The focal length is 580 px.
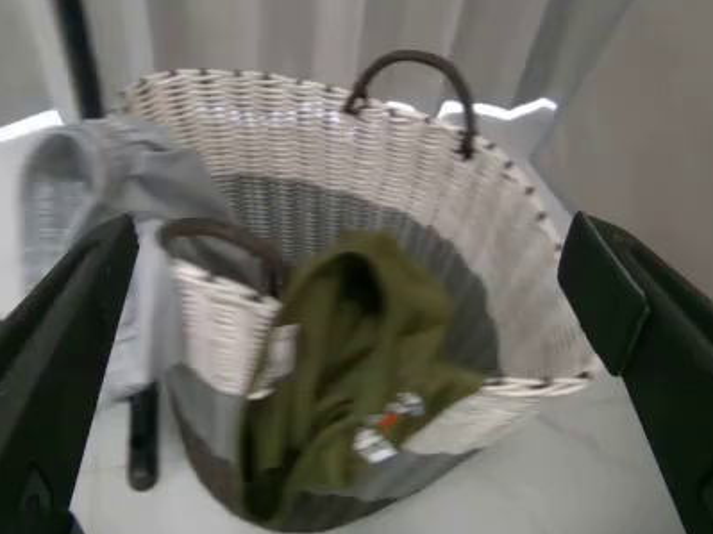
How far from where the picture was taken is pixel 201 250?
0.43m

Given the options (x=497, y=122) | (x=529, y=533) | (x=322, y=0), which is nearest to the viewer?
(x=529, y=533)

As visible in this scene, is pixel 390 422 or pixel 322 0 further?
pixel 322 0

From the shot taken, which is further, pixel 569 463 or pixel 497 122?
pixel 497 122

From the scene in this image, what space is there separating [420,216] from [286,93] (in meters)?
0.22

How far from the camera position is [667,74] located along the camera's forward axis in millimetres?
1067

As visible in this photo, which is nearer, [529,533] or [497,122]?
[529,533]

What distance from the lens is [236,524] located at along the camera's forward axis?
749mm

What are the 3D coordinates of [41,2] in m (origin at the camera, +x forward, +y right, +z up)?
(1.017, -0.591, 0.498)

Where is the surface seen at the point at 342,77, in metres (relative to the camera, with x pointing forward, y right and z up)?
(1.283, -0.034, 0.424)

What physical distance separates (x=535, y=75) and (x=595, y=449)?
91.8 centimetres

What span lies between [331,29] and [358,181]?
65.0cm

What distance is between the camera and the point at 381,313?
1.238 feet

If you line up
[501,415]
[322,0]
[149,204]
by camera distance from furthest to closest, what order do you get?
[322,0] > [501,415] > [149,204]

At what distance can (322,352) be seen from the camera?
37.9 cm

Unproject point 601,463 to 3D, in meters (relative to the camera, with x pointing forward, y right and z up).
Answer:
(0.906, 0.364, -0.295)

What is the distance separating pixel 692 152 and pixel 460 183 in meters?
0.61

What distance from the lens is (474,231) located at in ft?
2.16

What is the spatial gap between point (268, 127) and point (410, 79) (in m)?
0.74

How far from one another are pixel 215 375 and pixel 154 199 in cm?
17.6

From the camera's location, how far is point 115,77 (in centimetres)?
116.3

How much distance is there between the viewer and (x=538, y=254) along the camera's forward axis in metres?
0.55

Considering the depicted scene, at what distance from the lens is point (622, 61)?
1.16 meters
